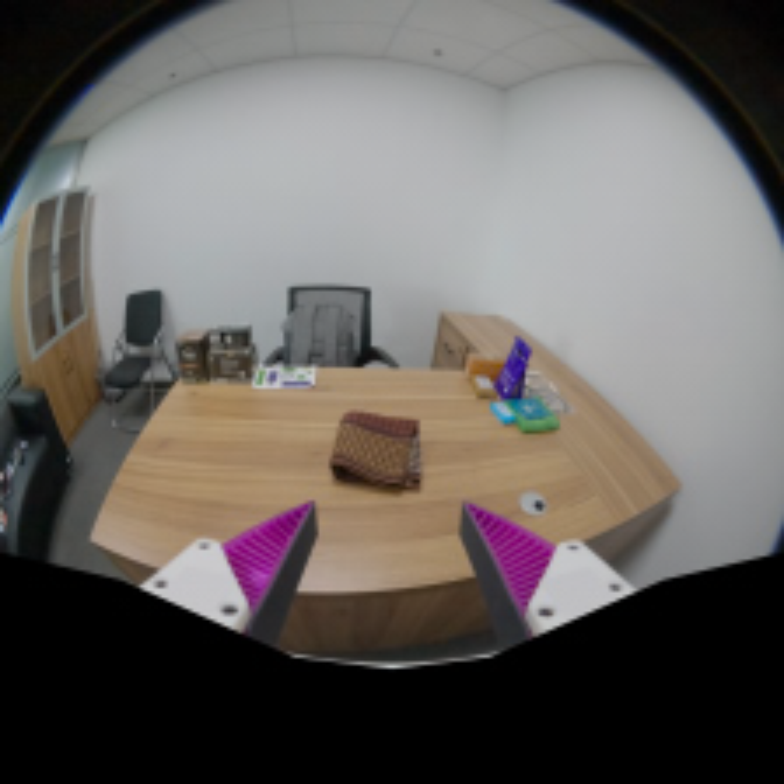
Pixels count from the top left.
Before I pick it up, is the brown patterned woven towel wider than 28 cm?

no

